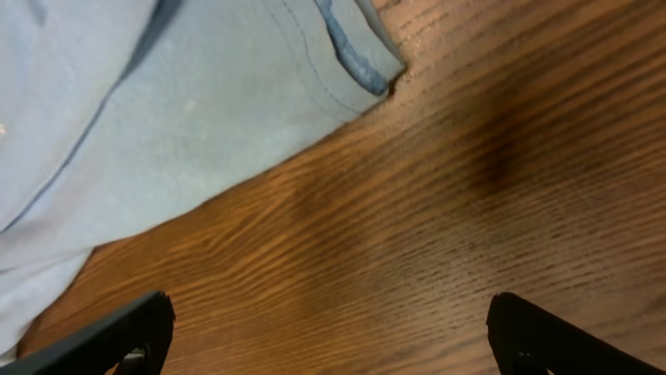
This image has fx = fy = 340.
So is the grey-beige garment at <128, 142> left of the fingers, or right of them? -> Left.
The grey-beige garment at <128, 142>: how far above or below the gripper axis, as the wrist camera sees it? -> Up by 1.9 centimetres.
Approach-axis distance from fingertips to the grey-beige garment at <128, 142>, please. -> 9.6 centimetres.
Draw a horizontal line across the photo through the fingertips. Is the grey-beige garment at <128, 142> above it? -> Yes.
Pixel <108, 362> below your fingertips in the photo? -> Yes.
